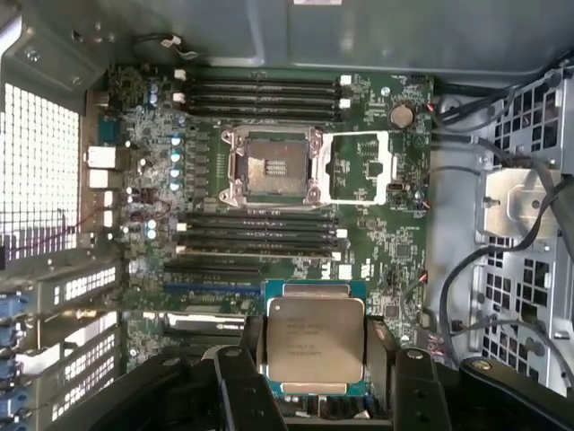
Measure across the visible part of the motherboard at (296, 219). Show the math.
Physical size ≈ 28.7 cm
Opposite edges: (118, 217), (425, 221)
Size in the image = √((425 - 118)² + (221 - 217)²) = 307 px
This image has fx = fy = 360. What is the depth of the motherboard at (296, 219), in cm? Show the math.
Distance from the camera = focal length · physical size / size in the image = 360 · 28.7 / 307 = 33.7 cm
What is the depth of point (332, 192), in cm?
32.9
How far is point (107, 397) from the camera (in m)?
0.085
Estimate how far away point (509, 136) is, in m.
0.312
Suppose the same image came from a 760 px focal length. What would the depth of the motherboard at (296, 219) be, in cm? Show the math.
Distance from the camera = focal length · physical size / size in the image = 760 · 28.7 / 307 = 71.0 cm
